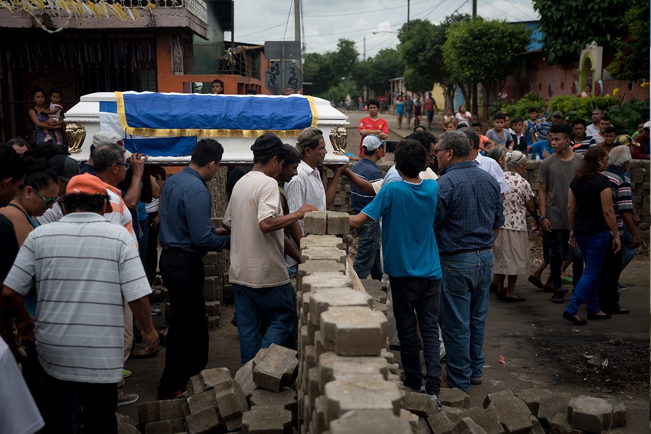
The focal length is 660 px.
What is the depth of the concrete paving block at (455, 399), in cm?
478.5
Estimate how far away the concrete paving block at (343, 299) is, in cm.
289.3
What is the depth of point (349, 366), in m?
2.381
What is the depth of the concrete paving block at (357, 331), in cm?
244.3
